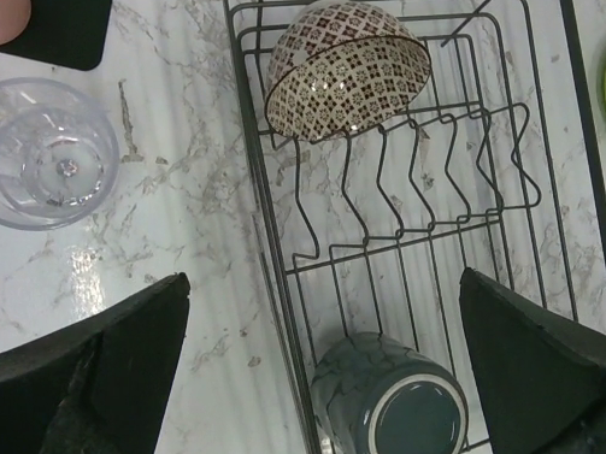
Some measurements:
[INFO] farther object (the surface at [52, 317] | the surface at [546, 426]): the surface at [52, 317]
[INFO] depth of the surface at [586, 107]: 13.4 inches
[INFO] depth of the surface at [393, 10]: 16.4 inches
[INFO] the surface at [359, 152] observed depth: 16.0 inches
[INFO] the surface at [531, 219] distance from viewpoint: 17.8 inches
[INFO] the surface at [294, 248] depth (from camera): 15.4 inches
